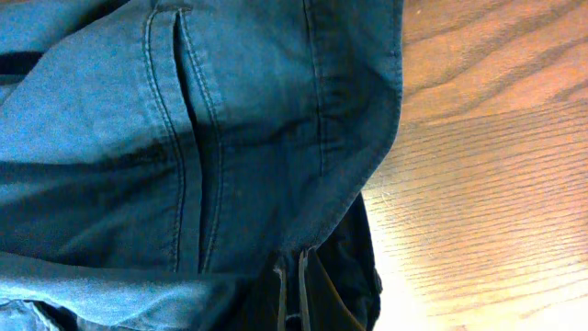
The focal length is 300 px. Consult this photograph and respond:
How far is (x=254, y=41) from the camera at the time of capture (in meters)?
0.15

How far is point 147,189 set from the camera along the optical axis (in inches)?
7.34

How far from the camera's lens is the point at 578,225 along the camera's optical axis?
0.648ft

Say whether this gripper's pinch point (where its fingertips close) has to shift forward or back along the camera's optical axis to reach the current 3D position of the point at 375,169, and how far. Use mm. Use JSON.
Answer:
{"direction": "forward", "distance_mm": 77}

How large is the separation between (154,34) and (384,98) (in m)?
0.12

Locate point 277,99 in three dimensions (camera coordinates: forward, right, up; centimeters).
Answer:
(16.7, -0.7, 3.6)

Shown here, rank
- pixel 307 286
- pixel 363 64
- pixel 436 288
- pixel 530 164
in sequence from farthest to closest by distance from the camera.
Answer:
pixel 436 288, pixel 530 164, pixel 363 64, pixel 307 286

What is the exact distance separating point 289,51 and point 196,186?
0.10 metres

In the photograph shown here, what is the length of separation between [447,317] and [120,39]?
0.30 meters

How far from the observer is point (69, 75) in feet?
0.49

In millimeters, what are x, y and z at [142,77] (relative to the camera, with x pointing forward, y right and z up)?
(155, -77, 45)

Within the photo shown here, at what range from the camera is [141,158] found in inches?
6.99

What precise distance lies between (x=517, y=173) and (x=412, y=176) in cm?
6.4

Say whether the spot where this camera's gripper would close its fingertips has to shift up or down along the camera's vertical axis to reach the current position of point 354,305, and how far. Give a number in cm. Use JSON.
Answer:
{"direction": "down", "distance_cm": 5.3}

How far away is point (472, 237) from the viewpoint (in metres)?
0.20

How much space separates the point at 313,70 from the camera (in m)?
0.16

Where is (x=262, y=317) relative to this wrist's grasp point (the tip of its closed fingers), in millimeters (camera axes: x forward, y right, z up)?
(-33, -6, 3)

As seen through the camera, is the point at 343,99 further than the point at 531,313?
No

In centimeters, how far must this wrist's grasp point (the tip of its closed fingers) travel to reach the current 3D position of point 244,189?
9.7

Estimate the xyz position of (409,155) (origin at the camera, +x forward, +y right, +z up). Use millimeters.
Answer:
(180, 71, 5)

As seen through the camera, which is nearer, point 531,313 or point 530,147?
point 530,147

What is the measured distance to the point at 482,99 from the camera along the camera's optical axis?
6.44 inches

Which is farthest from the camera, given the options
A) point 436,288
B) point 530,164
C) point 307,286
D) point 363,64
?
point 436,288

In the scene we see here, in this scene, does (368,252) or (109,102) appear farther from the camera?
(368,252)

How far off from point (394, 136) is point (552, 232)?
0.452 feet

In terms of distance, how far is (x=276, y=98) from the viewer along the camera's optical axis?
0.17 metres

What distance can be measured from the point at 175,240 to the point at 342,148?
0.404ft
